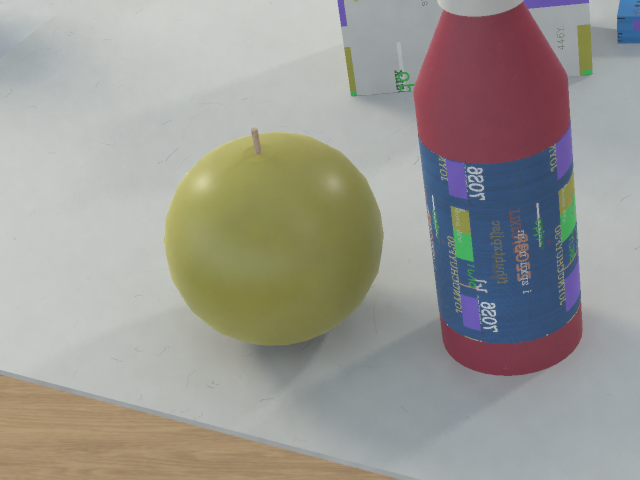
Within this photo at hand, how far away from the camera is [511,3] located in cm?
54.7

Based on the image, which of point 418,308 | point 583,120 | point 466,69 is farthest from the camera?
point 583,120

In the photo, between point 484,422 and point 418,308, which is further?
point 418,308

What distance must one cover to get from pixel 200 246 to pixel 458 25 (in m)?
0.128

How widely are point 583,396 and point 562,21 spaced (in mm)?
233

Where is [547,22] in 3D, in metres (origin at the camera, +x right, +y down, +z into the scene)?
(0.105, -0.100, 0.775)

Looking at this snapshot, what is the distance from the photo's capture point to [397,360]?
2.076 ft

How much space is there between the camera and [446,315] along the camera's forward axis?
0.619 m

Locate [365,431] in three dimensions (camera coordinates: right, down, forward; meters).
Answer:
(0.016, 0.069, 0.602)

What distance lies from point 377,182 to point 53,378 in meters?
0.173

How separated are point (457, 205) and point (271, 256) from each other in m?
0.071

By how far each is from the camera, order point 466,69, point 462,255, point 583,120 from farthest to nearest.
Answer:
point 583,120 → point 462,255 → point 466,69

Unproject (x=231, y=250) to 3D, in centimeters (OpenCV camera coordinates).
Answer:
(-3.2, 0.4, 60.4)

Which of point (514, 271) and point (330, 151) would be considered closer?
point (514, 271)

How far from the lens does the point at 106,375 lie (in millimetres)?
649

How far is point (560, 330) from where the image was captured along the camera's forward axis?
61.2 centimetres

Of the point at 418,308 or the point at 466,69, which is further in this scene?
the point at 418,308

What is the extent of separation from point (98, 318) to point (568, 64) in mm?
258

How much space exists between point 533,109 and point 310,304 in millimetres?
114

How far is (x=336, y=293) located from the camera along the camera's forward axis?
2.017 feet

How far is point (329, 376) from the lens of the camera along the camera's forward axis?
630 mm

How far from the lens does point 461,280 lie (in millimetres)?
600

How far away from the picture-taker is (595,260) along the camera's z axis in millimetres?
668
